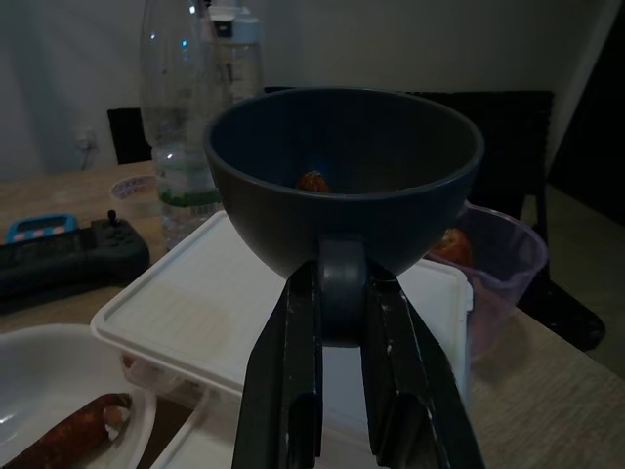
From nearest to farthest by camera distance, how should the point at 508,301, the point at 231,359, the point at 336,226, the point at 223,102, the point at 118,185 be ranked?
the point at 336,226
the point at 231,359
the point at 508,301
the point at 223,102
the point at 118,185

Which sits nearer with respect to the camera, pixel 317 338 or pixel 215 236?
pixel 317 338

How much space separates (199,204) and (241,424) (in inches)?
14.05

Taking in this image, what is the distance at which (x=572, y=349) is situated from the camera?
367 mm

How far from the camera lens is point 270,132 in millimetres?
180

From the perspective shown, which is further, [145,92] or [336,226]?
[145,92]

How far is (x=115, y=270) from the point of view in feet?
1.272

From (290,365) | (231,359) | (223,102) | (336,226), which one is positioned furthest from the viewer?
(223,102)

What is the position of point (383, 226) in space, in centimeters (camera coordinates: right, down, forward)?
(1.8, -0.1, 10.9)

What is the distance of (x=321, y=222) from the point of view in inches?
4.21

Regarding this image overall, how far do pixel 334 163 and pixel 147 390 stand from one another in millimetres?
181

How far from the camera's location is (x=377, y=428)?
0.072 meters

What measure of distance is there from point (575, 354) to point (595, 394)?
4.4 cm

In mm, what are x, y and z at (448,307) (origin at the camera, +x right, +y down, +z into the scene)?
(85, 49, 255)

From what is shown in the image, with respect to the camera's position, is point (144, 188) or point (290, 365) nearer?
point (290, 365)

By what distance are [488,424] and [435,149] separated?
23.2cm

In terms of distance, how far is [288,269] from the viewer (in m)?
0.129

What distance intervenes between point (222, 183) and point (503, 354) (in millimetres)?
328

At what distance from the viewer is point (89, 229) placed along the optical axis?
424mm

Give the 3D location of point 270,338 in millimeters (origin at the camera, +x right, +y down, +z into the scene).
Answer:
(-9, 22, 81)

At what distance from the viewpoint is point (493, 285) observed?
0.918 ft

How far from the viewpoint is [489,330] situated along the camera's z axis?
1.026 ft

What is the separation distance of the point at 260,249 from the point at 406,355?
71mm
